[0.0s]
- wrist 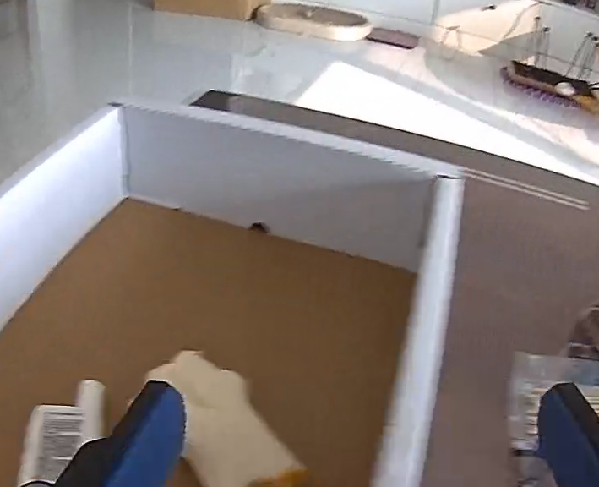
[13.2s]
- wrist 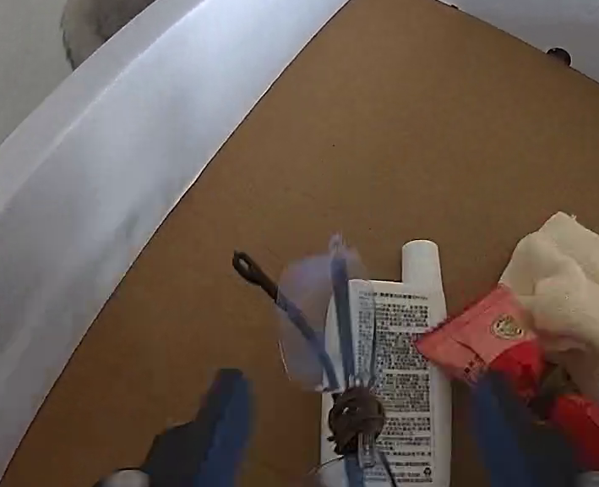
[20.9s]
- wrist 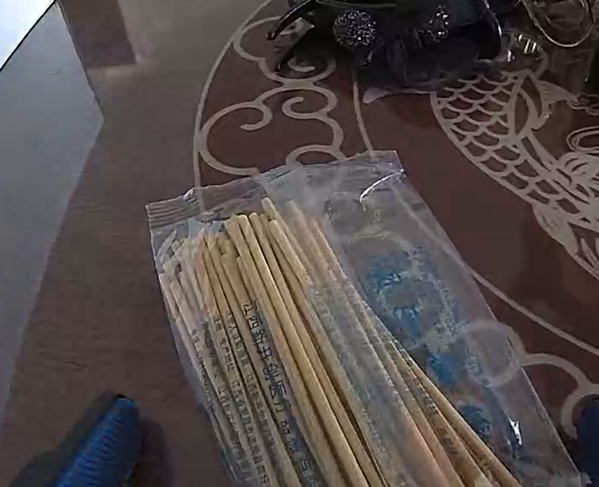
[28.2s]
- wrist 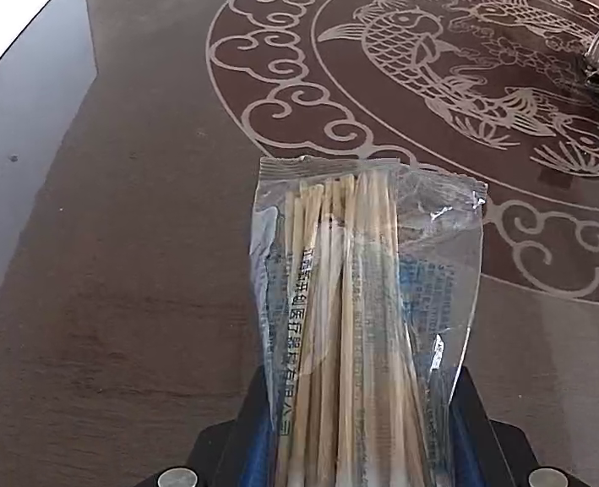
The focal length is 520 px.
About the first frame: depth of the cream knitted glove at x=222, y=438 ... 28.2 centimeters
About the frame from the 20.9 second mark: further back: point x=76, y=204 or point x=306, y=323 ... point x=76, y=204
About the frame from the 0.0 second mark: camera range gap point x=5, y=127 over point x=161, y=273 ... 139.4 centimeters
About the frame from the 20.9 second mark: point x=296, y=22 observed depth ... 20.4 centimeters
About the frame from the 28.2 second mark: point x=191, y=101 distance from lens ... 21.9 centimeters
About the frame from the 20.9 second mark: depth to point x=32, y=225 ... 15.5 centimeters
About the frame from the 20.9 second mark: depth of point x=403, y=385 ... 10.6 centimeters
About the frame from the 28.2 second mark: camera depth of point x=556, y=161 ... 21.3 centimeters
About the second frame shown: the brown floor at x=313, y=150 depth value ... 25.1 centimeters
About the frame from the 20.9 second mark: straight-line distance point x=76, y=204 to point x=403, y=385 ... 11.5 centimeters
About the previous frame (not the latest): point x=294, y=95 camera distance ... 17.7 centimeters
